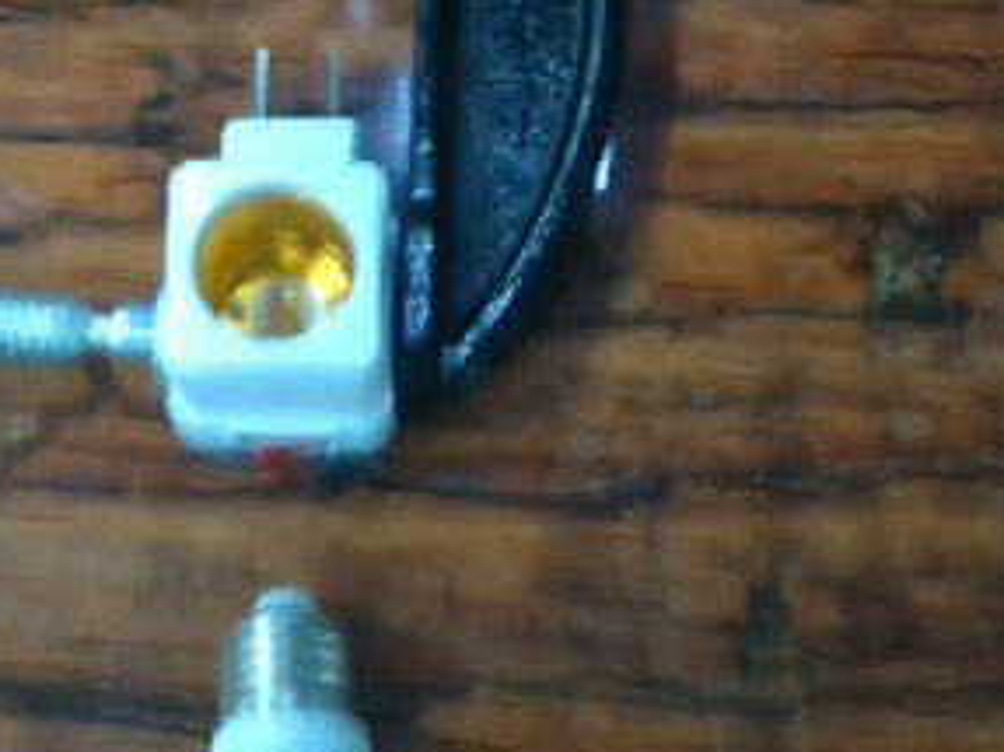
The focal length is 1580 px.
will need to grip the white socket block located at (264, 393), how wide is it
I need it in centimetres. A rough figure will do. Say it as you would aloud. Four centimetres
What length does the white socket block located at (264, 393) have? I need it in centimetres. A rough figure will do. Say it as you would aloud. Seven centimetres
